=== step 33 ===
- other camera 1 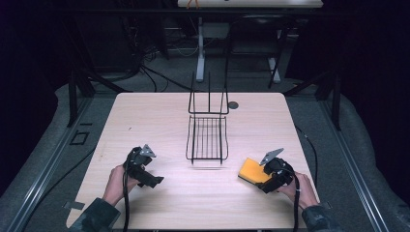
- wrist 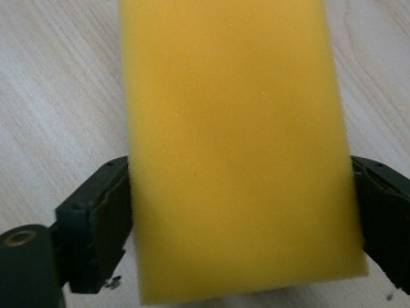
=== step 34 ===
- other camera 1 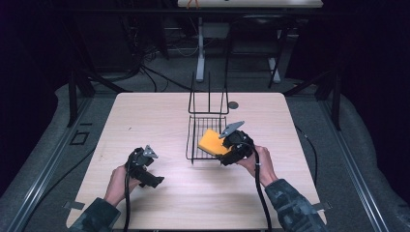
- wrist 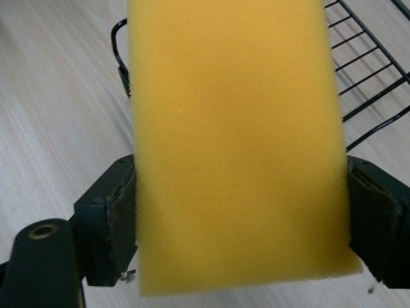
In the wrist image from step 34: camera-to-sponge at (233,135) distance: 3.4 inches
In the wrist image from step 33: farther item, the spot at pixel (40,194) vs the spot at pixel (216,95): the spot at pixel (40,194)
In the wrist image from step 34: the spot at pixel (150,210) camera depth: 3.4 inches
